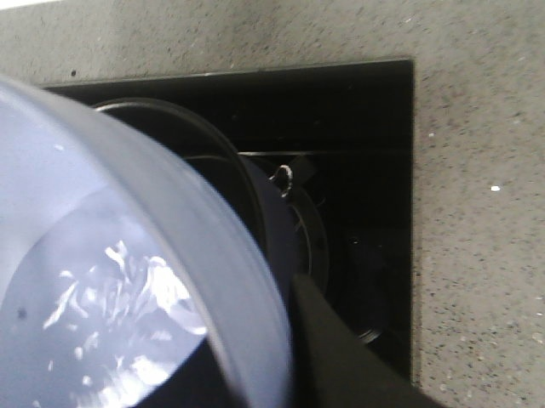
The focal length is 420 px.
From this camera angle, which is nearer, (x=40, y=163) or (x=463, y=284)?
(x=40, y=163)

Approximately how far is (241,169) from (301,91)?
0.156 meters

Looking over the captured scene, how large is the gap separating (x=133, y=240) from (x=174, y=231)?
0.084 meters

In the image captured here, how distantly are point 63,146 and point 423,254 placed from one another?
0.833 feet

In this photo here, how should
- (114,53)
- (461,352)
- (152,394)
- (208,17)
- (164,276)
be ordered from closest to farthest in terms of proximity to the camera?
(152,394)
(164,276)
(461,352)
(208,17)
(114,53)

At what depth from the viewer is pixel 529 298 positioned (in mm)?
285

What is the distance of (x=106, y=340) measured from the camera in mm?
160

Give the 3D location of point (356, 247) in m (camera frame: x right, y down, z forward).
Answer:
(0.062, 0.041, 0.323)

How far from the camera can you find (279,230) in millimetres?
256

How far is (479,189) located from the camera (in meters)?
0.308

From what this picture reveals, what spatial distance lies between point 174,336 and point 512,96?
0.969 feet

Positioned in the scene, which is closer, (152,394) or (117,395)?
(152,394)

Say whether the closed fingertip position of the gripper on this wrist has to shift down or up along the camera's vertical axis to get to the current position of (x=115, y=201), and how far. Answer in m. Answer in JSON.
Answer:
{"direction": "up", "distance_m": 0.030}

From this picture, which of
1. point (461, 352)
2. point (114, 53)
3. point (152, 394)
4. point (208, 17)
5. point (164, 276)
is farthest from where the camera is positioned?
point (114, 53)

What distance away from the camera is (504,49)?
320mm

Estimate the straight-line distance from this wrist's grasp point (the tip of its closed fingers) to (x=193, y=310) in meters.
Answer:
0.035

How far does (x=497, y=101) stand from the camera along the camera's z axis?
0.315 m

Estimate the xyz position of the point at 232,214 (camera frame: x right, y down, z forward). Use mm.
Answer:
(-11, 5, 107)

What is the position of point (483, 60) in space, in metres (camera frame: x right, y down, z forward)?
(0.159, -0.103, 0.323)

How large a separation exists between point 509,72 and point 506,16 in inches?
1.83

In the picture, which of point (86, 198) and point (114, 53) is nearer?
point (86, 198)

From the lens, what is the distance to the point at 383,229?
12.56 inches

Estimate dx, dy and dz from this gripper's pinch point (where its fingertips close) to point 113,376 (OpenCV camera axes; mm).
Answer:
(-60, 35, 38)

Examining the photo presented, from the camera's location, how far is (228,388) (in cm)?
6.6

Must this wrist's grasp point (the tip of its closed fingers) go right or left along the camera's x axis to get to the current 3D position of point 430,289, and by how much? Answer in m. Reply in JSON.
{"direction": "right", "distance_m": 0.112}

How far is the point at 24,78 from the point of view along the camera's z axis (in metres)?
0.475

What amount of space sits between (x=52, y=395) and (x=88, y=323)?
0.028 metres
